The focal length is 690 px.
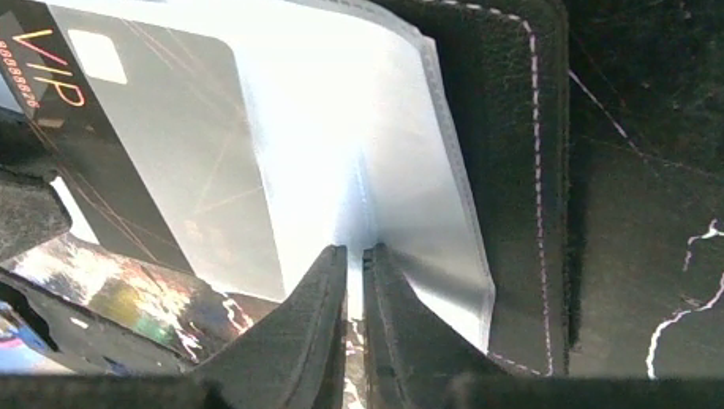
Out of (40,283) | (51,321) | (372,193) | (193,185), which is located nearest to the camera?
(372,193)

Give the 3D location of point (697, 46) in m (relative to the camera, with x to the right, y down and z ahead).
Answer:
(0.041, -0.019, 0.082)

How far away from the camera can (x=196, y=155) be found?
0.134m

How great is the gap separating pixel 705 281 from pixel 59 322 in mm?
366

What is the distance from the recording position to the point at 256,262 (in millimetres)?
163

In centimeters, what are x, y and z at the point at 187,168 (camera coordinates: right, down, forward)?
(-3.5, -0.7, 13.9)

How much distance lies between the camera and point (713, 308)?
0.118m

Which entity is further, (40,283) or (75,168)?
(40,283)

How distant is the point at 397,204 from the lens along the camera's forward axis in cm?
12.1

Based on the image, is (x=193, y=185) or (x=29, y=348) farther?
(x=29, y=348)

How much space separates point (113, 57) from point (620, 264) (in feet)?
0.316

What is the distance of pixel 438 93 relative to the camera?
0.315 ft

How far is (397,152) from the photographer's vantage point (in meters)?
0.110

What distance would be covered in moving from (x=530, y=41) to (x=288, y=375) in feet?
0.168

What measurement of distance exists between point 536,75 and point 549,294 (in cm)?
5.1

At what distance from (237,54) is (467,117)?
3.7 centimetres

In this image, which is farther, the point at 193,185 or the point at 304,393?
the point at 193,185

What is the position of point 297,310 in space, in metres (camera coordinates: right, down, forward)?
(-0.010, 0.016, 0.106)

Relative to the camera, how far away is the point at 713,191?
98 millimetres

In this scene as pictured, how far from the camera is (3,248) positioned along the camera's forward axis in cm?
14.4

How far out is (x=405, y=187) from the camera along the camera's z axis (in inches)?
4.56

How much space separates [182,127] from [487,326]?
0.073 m

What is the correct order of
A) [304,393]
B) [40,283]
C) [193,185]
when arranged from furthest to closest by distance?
[40,283] → [193,185] → [304,393]
